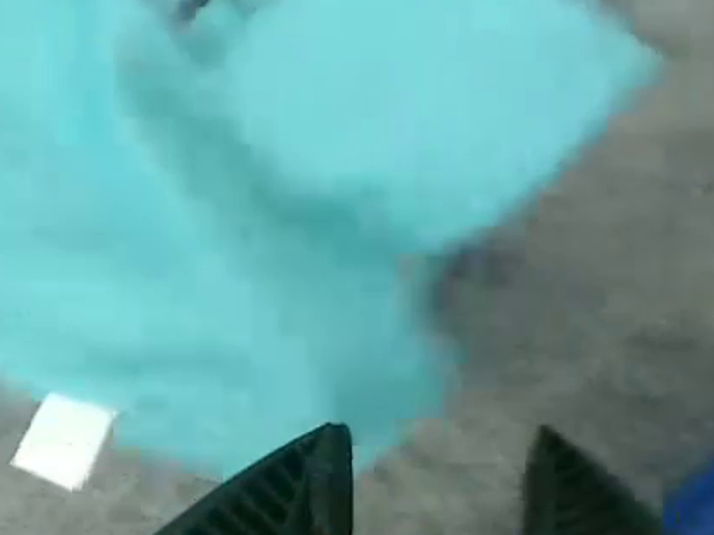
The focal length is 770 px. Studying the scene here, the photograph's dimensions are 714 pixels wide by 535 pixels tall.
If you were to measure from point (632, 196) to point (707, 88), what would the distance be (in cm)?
3.1

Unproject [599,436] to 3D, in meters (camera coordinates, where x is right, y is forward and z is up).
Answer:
(0.064, 0.200, -0.045)

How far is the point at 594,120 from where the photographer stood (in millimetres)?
182

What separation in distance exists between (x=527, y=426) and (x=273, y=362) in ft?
0.22

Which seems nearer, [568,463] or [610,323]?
[568,463]

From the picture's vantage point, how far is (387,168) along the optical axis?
0.18m

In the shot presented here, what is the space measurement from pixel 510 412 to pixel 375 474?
38 mm

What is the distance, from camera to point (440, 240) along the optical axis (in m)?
0.18

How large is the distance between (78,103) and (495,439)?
12.6 centimetres

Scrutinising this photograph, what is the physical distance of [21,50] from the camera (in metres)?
0.17

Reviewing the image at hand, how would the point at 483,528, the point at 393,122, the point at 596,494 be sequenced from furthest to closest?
1. the point at 483,528
2. the point at 393,122
3. the point at 596,494

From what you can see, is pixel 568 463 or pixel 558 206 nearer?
pixel 568 463

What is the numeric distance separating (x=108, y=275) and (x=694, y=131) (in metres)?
0.14

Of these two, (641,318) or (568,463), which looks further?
(641,318)

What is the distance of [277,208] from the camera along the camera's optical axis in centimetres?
17.9

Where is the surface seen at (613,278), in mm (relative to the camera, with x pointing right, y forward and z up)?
(64, 191, -3)

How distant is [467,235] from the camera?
0.607ft

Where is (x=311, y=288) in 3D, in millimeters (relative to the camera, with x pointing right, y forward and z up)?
(-11, 184, -5)

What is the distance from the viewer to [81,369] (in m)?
0.18

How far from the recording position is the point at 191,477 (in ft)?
0.62

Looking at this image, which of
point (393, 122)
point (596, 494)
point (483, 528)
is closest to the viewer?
point (596, 494)

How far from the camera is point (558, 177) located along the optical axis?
0.18 meters
